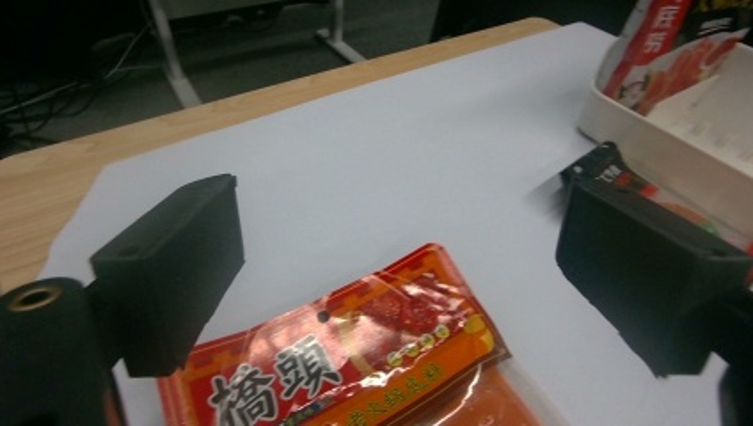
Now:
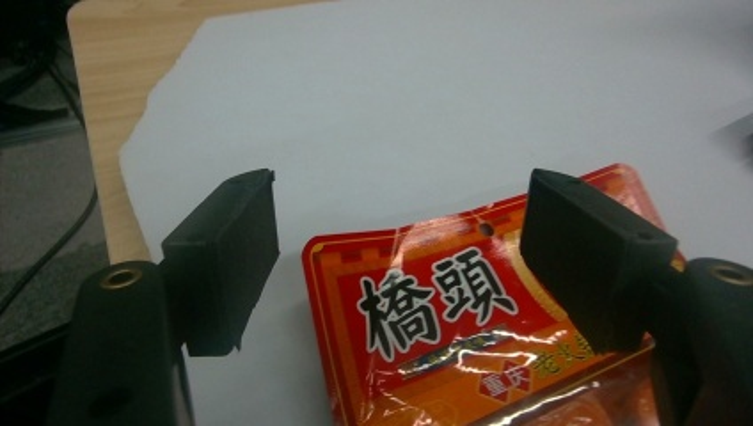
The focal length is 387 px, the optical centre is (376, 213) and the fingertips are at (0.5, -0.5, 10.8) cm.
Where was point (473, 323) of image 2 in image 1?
[305, 398]
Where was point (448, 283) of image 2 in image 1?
[287, 367]
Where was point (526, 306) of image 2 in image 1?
[349, 375]
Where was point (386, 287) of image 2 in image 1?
[236, 380]
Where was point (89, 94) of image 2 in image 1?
[3, 248]
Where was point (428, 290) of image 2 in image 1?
[270, 376]
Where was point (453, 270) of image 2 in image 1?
[292, 356]
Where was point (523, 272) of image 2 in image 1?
[351, 347]
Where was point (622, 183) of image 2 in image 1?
[433, 260]
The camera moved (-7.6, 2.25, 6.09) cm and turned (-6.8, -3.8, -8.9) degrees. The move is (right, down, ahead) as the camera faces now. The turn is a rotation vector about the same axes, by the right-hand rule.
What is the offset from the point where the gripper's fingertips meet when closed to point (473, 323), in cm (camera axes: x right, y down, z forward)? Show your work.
Match in image 1: (305, 398)
Lens distortion: small
Without the rotation = (305, 398) rotated by (6.8, 3.8, 8.9) degrees = (311, 332)
Disparity in x = 311 - 473 = -162 px
Pixels from centre = 311 - 376 = -65 px
Depth = (focal length * move right - pixels from centre * move ahead) / disparity = (387 * (-7.6) - (-65) * 6.09) / (-162) = (-2941.2 - (-395.85)) / (-162) = -2545.35 / (-162) = 15.7 cm
Right of the camera = (x - centre x) * depth / focal length = (473 - 376) * 15.7 / 387 = 3.9 cm
Down from the camera = (y - centre y) * depth / focal length = (323 - 213) * 15.7 / 387 = 4.5 cm
From the fingertips = (right, down, depth) - fingertips = (3.9, 4.5, 15.7) - (0.5, -0.5, 10.8) = (3.4, 5.0, 4.9) cm
Between the fingers? no
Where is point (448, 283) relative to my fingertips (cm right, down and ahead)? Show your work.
Match in image 1: (287, 367)
Lens distortion: small
Without the rotation = (287, 367) rotated by (6.8, 3.8, 8.9) degrees = (298, 302)
Disparity in x = 298 - 448 = -150 px
Pixels from centre = 298 - 376 = -78 px
Depth = (focal length * move right - pixels from centre * move ahead) / disparity = (387 * (-7.6) - (-78) * 6.09) / (-150) = (-2941.2 - (-475.02)) / (-150) = -2466.18 / (-150) = 16.4 cm
Right of the camera = (x - centre x) * depth / focal length = (448 - 376) * 16.4 / 387 = 3.1 cm
Down from the camera = (y - centre y) * depth / focal length = (283 - 213) * 16.4 / 387 = 3.0 cm
From the fingertips = (right, down, depth) - fingertips = (3.1, 3.0, 16.4) - (0.5, -0.5, 10.8) = (2.6, 3.5, 5.6) cm
Between the fingers? no
